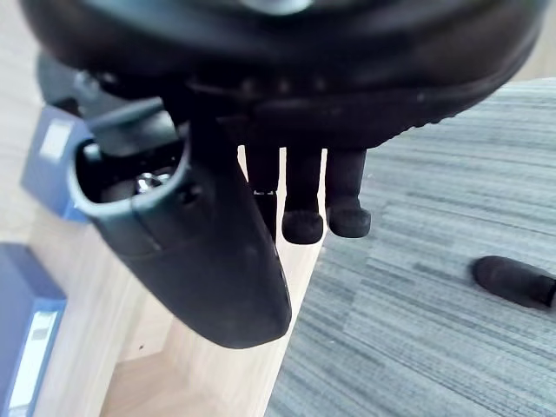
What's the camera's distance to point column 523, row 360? 17.3 inches
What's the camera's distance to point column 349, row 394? 22.5 inches
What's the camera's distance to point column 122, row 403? 22.3 inches
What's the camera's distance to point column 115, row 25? 1.5 inches
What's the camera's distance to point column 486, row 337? 18.5 inches
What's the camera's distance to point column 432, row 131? 22.8 inches
